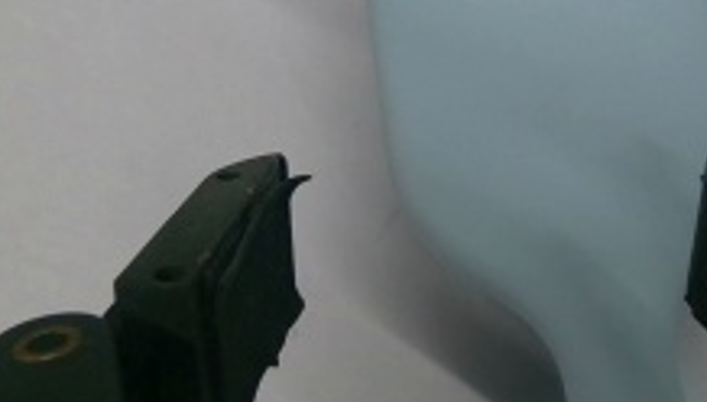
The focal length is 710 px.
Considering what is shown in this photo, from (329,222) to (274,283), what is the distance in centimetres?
7.5

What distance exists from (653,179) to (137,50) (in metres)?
0.139

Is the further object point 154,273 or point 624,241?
point 624,241

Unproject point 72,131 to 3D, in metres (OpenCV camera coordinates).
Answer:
(-0.071, -0.018, 0.190)

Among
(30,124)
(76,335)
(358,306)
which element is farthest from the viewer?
(30,124)

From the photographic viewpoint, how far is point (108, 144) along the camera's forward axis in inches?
7.34

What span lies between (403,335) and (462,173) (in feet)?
0.144

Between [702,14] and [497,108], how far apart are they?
0.152ft

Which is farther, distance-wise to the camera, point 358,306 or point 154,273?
point 358,306

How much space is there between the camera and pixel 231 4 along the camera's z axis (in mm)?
197

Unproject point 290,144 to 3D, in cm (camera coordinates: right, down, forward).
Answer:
(-1.5, -1.4, 17.8)

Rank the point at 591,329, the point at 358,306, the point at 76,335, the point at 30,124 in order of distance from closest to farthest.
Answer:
1. the point at 76,335
2. the point at 591,329
3. the point at 358,306
4. the point at 30,124

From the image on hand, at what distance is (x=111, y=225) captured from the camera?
0.582 ft

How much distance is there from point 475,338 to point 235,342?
0.085 m

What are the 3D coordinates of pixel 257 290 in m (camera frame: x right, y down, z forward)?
(-0.011, 0.011, 0.086)

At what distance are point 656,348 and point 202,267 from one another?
82 mm

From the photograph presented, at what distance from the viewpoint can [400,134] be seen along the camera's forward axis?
5.32 inches

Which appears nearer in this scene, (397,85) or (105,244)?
(397,85)

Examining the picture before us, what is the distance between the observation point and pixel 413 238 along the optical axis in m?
0.163

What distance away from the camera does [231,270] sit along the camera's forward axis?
0.256 ft

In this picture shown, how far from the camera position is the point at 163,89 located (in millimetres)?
190

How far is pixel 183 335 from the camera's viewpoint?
7.1cm

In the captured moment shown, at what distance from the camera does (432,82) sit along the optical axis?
0.136m
